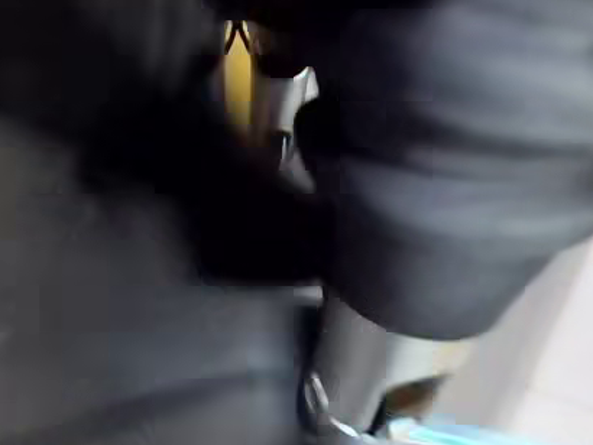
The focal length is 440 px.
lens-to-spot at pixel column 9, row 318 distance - 11 centimeters
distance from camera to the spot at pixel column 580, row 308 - 51 centimeters
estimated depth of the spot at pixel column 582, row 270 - 51 centimeters
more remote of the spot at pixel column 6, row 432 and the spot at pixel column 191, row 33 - the spot at pixel column 191, row 33
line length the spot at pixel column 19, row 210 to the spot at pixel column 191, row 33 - 8 centimeters
